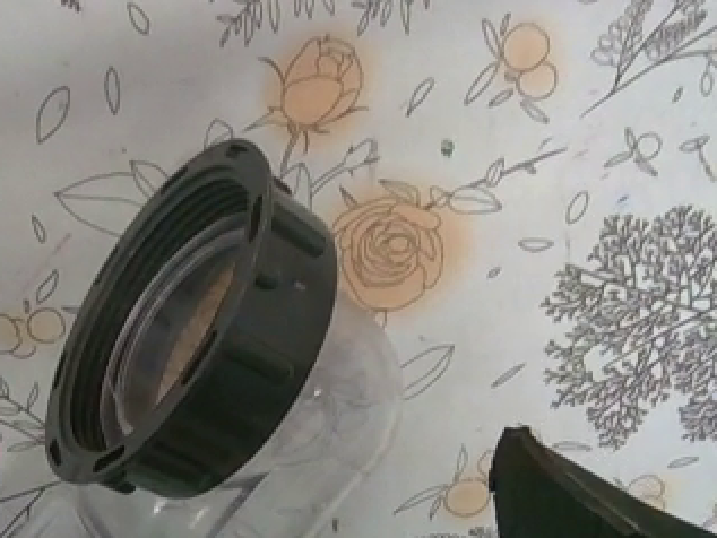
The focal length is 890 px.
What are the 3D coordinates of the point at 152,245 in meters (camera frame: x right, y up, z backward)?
(-0.041, 0.005, -0.175)

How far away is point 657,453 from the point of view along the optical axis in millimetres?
230

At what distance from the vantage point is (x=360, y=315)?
20.5 centimetres

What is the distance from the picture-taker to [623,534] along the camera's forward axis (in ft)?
0.331

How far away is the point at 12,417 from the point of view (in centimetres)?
19.4

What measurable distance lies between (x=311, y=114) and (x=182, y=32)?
3.1cm

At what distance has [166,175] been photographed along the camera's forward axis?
18.9 cm

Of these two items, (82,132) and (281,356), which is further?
(82,132)

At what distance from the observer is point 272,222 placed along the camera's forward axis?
0.457ft

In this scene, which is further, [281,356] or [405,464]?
[405,464]

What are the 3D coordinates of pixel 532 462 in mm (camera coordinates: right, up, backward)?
(25, -28, -132)

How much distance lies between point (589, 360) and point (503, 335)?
23 millimetres

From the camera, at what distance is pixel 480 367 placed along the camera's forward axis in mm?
214

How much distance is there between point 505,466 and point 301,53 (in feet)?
0.310

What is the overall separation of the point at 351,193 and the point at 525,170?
39mm

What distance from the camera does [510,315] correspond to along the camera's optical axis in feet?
0.697

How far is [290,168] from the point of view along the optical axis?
0.194 meters

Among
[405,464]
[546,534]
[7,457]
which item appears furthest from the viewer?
[405,464]

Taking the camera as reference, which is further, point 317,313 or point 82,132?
point 82,132

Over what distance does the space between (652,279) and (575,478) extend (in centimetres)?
10.5

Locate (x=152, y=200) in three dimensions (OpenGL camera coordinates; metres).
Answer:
(-0.043, 0.014, -0.183)

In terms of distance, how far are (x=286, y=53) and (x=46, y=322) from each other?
7.8 cm

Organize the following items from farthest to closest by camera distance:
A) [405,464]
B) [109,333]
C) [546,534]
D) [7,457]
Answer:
[405,464]
[7,457]
[109,333]
[546,534]
